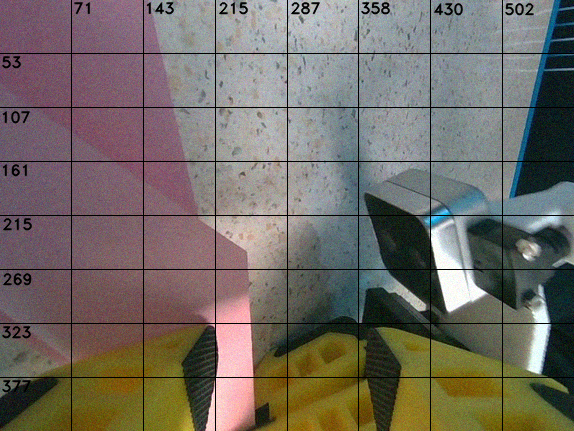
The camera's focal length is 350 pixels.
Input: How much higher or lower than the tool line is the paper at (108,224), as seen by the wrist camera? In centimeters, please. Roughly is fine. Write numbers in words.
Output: four centimetres up
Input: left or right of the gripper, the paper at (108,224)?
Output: left
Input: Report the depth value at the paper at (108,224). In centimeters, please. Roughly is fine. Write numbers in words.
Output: seven centimetres
